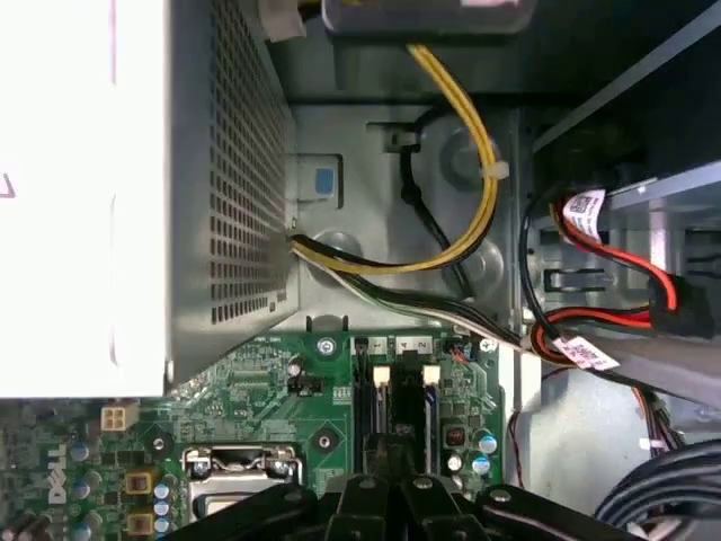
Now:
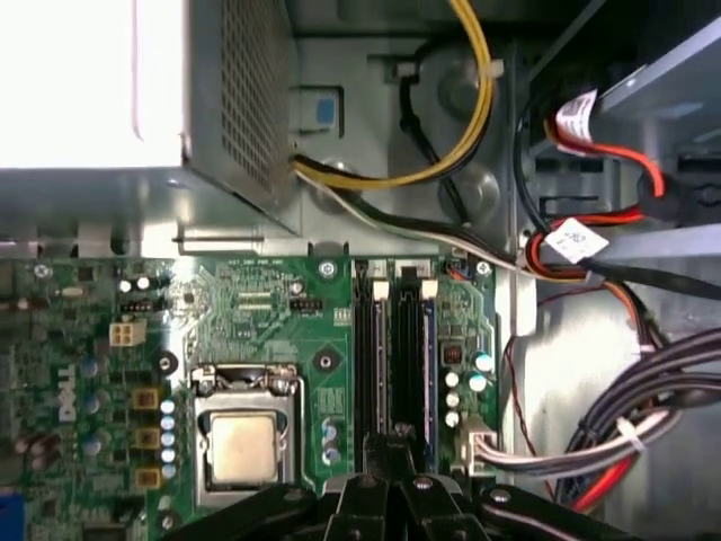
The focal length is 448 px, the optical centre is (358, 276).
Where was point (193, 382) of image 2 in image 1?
[187, 464]
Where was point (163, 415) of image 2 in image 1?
[157, 499]
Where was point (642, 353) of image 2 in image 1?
[652, 449]
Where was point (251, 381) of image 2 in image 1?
[248, 463]
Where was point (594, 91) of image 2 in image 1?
[602, 191]
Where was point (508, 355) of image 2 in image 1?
[512, 432]
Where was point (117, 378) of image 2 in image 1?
[109, 459]
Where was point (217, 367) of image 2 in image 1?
[213, 449]
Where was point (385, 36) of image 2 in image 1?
[386, 104]
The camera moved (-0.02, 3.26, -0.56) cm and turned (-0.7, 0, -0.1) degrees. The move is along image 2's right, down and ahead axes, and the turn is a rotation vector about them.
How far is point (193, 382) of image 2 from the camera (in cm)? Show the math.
Same point in image 1: (187, 464)
Lens distortion: small
With the camera's turn undone = (187, 464) rotated by (0.7, 0, 0.1) degrees = (188, 457)
Shift in y = 457 - 382 = 75 px
Pixels from centre = 457 - 276 = 181 px
Depth = (focal length · move down - pixels from centre · move ahead) / shift = (448 · 3.26 - 181 · (-0.56)) / 75 = (1460.48 - (-101.36)) / 75 = 1561.84 / 75 = 20.8 cm
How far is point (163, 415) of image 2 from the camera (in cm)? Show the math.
Same point in image 1: (157, 499)
Lens distortion: small
With the camera's turn undone = (157, 499) rotated by (0.7, 0, 0.1) degrees = (158, 492)
Shift in y = 492 - 415 = 77 px
Pixels from centre = 492 - 276 = 216 px
Depth = (focal length · move down - pixels from centre · move ahead) / shift = (448 · 3.26 - 216 · (-0.56)) / 77 = (1460.48 - (-120.96)) / 77 = 1581.44 / 77 = 20.5 cm
